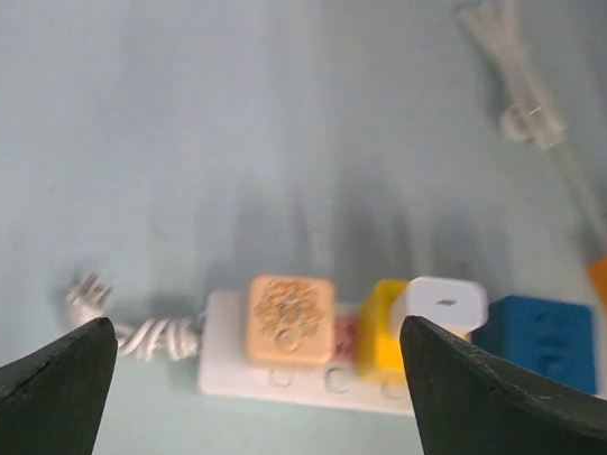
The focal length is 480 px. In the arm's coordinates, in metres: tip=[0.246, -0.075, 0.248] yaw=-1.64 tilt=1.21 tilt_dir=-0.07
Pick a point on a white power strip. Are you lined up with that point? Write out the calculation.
White power strip: pixel (323, 387)
Where the gripper would land if it went straight down: (260, 389)
Error right in the picture ≈ 0.046 m
Error up in the picture ≈ 0.001 m
Picture right, in the arm's axes = (cos(yaw), sin(yaw)) = (cos(-1.64), sin(-1.64)) = (-0.069, -0.998)
Picture up, in the arm's axes = (-sin(yaw), cos(yaw)) = (0.998, -0.069)
Move = error right × picture right + error up × picture up = 0.046 × (-0.069, -0.998) + 0.001 × (0.998, -0.069) = (-0.002, -0.046) m
New position = tip + move = (0.246, -0.075) + (-0.002, -0.046) = (0.244, -0.121) m
Length of the move = √((-0.002)² + (-0.046)²) = 0.046 m
Lined up (within 0.02 m)? 0.046 ≥ 0.02, so no
